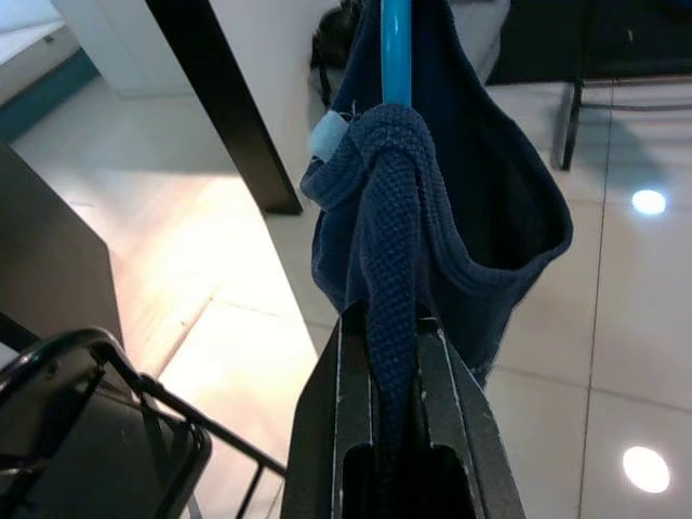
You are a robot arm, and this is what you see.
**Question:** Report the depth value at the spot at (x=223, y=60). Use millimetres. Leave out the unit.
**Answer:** 1020

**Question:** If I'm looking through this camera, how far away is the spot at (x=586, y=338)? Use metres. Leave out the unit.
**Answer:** 0.893

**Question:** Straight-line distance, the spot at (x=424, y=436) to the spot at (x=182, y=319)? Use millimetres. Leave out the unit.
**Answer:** 1183

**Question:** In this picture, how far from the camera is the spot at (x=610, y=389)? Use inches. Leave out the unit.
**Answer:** 32.4

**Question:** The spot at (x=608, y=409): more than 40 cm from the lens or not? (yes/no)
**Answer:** yes

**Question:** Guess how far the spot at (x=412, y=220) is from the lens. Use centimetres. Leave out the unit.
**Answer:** 8.1

